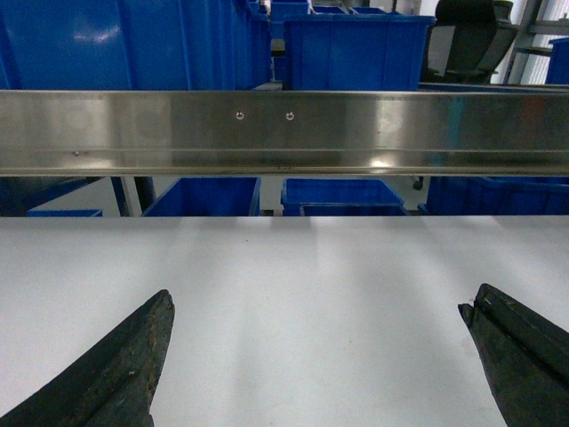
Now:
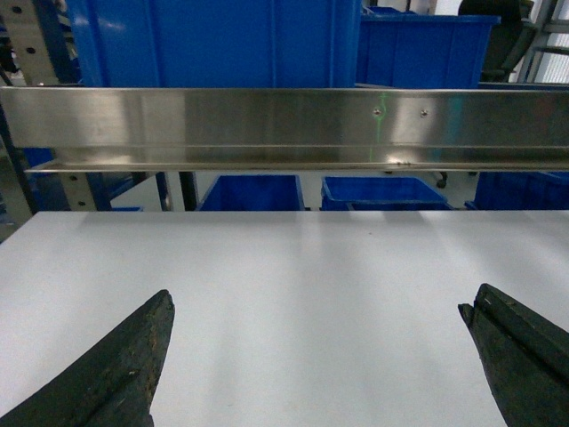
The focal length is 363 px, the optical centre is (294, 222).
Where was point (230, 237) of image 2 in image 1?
[104, 242]
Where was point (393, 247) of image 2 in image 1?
[265, 252]
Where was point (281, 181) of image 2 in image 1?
[243, 183]
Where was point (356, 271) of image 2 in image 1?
[212, 277]
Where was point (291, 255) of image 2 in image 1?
[155, 260]
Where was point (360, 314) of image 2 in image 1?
[193, 322]
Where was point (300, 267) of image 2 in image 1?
[158, 272]
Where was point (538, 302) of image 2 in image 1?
[387, 311]
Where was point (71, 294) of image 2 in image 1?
out of view
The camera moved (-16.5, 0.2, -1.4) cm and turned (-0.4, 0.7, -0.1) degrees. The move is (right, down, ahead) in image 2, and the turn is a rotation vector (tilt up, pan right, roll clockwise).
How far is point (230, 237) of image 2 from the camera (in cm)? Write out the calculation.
Same point in image 1: (104, 242)
Lens distortion: small
With the camera's turn undone = (104, 242) rotated by (0.4, -0.7, 0.1) degrees = (98, 239)
Shift in x = 98 − 230 = -132 px
Pixels from centre = 98 − 294 = -196 px
Depth = (focal length × move right − pixels from centre × move ahead) / shift = (363 × (-16.5) − (-196) × (-1.4)) / (-132) = (-5989.5 − 274.4) / (-132) = -6263.9 / (-132) = 47.5 cm
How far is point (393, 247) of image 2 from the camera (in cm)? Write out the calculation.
Same point in image 1: (265, 252)
Lens distortion: small
With the camera's turn undone = (265, 252) rotated by (0.4, -0.7, 0.1) degrees = (260, 249)
Shift in x = 260 − 393 = -133 px
Pixels from centre = 260 − 294 = -34 px
Depth = (focal length × move right − pixels from centre × move ahead) / shift = (363 × (-16.5) − (-34) × (-1.4)) / (-133) = (-5989.5 − 47.6) / (-133) = -6037.1 / (-133) = 45.4 cm
